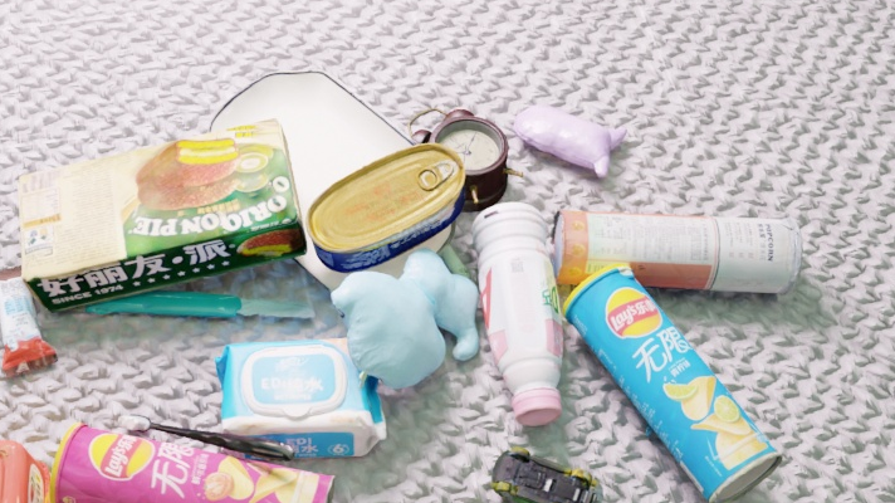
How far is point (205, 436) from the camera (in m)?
0.90
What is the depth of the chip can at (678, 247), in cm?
104.3
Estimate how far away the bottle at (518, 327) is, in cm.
100.6
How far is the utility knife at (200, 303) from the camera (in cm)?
102.1
